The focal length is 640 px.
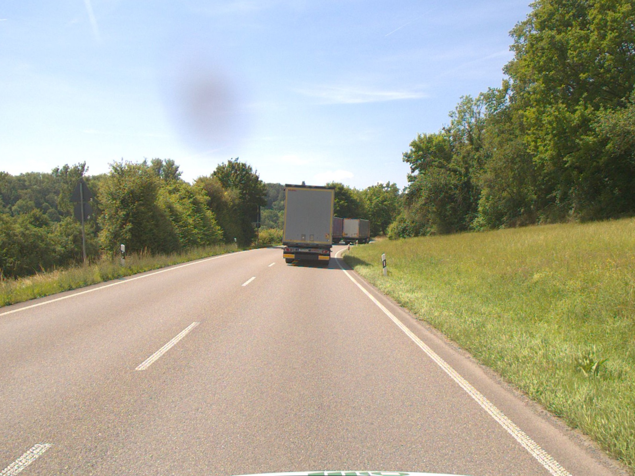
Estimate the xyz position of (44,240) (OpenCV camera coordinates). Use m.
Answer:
(-29.74, 0.21, 70.12)

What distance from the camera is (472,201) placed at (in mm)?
69155

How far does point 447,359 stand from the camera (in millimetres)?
8208

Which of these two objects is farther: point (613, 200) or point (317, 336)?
point (613, 200)

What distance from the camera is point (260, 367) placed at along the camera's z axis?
24.8 ft

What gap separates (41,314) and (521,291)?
10.4 meters

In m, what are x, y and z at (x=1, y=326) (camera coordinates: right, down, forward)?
(-5.09, 1.36, 10.40)

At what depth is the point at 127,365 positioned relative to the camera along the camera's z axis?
7.39 m

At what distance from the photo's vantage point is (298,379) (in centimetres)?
688

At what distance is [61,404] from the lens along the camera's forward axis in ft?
19.0

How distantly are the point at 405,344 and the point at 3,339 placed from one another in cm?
576

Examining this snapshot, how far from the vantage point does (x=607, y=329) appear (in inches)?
395

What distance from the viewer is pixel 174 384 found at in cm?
659

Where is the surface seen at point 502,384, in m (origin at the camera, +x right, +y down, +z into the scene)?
(1.96, 1.48, 6.78)

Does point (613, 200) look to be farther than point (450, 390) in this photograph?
Yes

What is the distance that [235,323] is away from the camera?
36.6 feet

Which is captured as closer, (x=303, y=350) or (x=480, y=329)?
(x=303, y=350)

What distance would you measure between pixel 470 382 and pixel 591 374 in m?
1.23

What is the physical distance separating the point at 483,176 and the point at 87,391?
56.2 m

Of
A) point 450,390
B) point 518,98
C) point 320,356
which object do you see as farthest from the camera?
point 518,98

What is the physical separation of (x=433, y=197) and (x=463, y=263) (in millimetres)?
55749

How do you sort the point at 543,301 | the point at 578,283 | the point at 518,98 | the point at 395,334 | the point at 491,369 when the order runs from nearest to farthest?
the point at 491,369 < the point at 395,334 < the point at 543,301 < the point at 578,283 < the point at 518,98

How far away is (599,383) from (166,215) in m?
34.7
